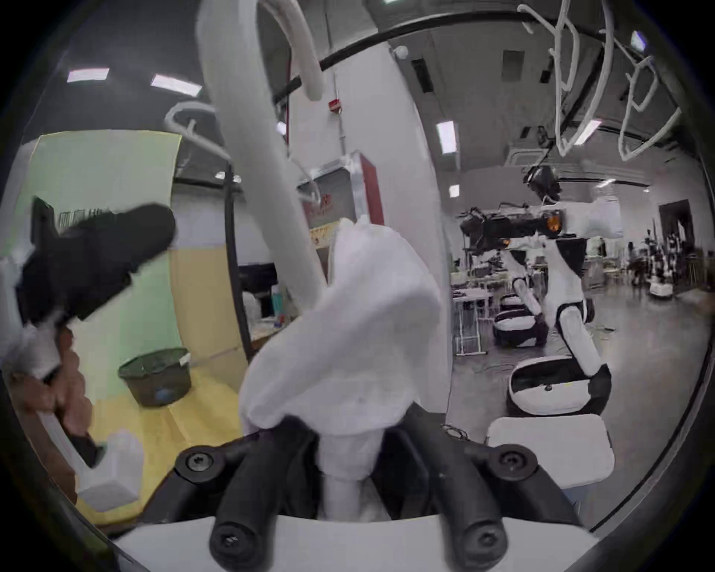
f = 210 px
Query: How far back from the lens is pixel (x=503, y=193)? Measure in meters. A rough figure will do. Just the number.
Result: 3.8
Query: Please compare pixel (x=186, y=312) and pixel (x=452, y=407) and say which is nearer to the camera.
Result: pixel (x=186, y=312)
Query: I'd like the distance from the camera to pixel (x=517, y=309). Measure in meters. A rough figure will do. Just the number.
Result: 2.1
